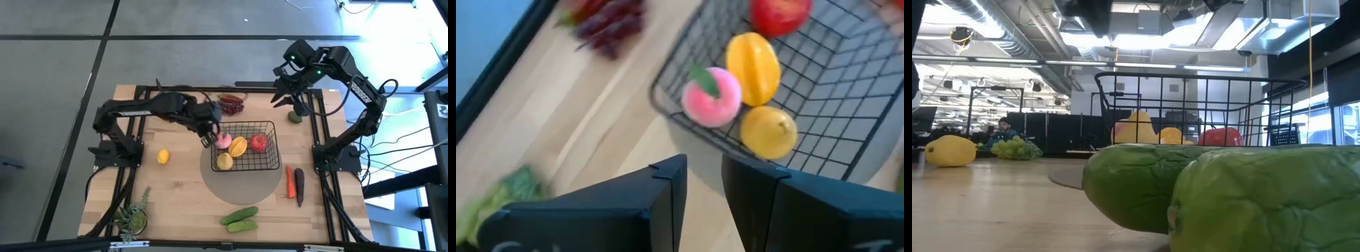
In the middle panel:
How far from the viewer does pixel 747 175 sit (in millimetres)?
78

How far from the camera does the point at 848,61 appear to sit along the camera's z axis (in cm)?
35.4

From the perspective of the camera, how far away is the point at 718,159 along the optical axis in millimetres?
357

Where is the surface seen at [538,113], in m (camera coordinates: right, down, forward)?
(-0.234, -0.024, 0.367)

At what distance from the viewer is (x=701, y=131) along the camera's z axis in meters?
0.360

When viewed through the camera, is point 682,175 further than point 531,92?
No

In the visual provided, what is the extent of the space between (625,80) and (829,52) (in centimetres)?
32.9

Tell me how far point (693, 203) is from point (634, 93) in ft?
0.650

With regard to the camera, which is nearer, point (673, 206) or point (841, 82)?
point (673, 206)

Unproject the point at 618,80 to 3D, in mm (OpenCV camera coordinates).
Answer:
(-103, -76, 367)

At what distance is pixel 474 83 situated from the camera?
1.164ft

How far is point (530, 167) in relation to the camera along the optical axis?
0.362 metres

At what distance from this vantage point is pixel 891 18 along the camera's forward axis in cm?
35.9

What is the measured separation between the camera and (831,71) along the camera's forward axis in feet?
1.163

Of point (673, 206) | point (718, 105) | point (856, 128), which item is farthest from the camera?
point (856, 128)

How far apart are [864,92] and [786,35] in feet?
0.488

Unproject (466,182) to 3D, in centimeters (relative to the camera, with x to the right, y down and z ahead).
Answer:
(-34.9, 8.8, 36.3)

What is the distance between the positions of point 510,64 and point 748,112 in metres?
0.387

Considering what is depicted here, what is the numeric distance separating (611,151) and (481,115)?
0.225 metres

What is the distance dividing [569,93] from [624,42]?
122 mm

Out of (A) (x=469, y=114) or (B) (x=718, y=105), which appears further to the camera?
(A) (x=469, y=114)

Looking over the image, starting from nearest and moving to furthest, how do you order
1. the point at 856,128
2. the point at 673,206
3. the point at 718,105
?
the point at 673,206, the point at 718,105, the point at 856,128

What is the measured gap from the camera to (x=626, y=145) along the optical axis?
0.361 m
